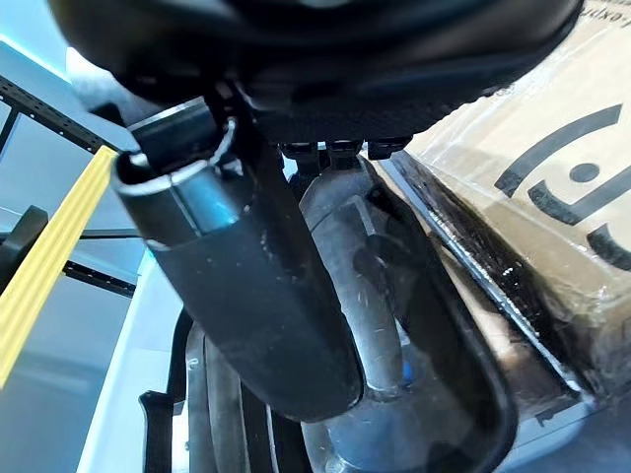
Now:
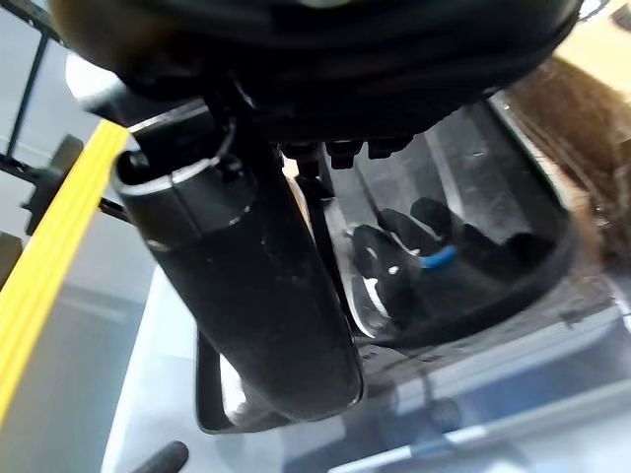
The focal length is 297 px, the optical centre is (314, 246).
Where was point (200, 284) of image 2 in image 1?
on the gripper
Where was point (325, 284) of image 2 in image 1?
on the gripper
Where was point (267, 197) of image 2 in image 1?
on the gripper
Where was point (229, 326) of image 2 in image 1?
on the gripper
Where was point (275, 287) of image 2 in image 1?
on the gripper
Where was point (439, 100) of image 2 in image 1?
on the gripper
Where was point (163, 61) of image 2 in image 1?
on the gripper
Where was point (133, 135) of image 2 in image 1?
on the gripper
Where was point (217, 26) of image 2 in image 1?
on the gripper
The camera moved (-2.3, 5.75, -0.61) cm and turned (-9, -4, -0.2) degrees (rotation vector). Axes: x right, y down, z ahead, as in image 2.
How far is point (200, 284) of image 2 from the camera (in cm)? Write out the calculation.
Match in image 1: it moves with the camera, so can't triangulate
Depth ≈ 6.3 cm
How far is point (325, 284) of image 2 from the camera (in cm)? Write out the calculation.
Match in image 1: it moves with the camera, so can't triangulate
Depth ≈ 7.9 cm
